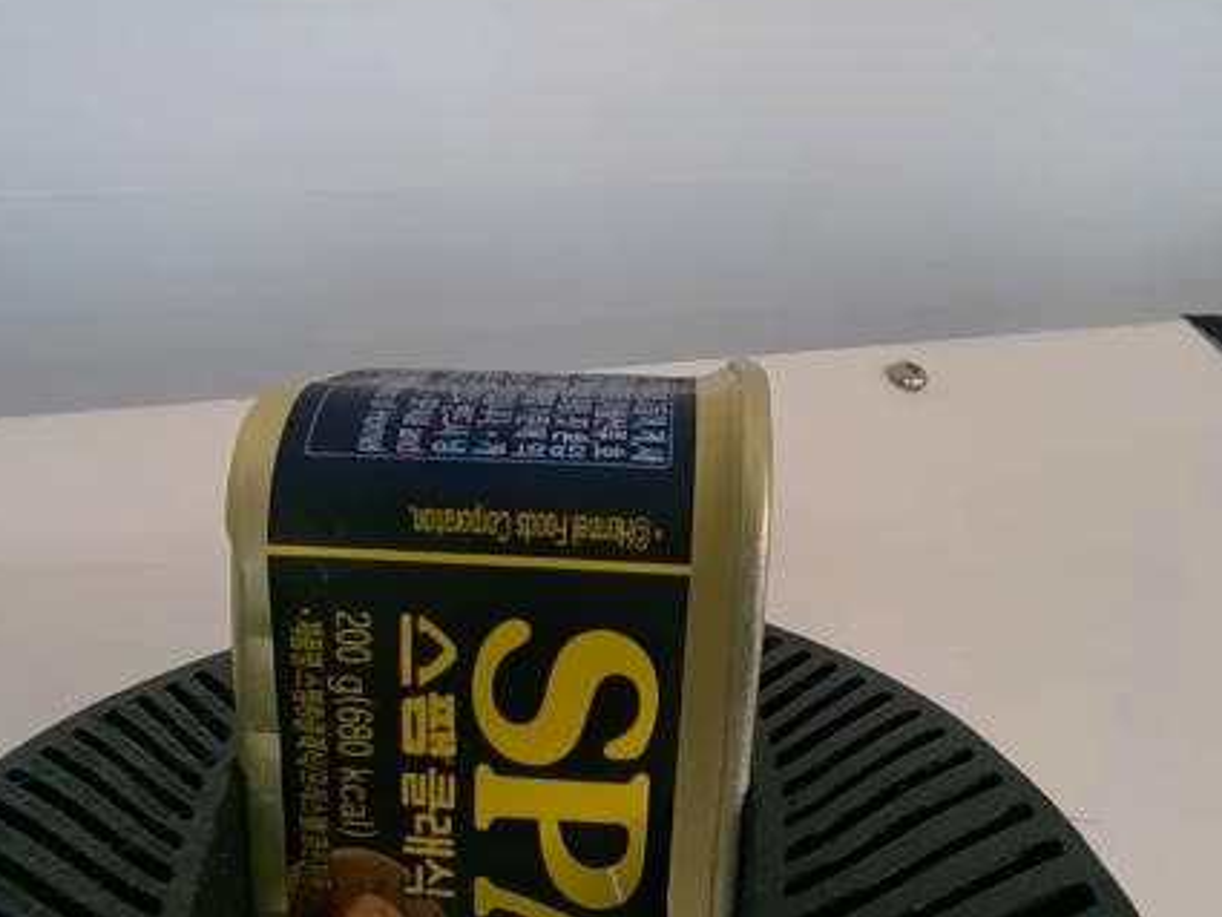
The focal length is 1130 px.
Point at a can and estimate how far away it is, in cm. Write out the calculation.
Location: (501, 587)
Endpoints: (251, 797), (740, 797)
Size in the image = 740 - 251 = 489 px
Real size ≈ 4.5 cm
Depth = focal length * real size / size in the image = 1130 * 4.5 / 489 = 10.4 cm
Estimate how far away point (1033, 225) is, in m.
0.457
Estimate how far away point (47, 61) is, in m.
0.270
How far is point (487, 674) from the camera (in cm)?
9.9
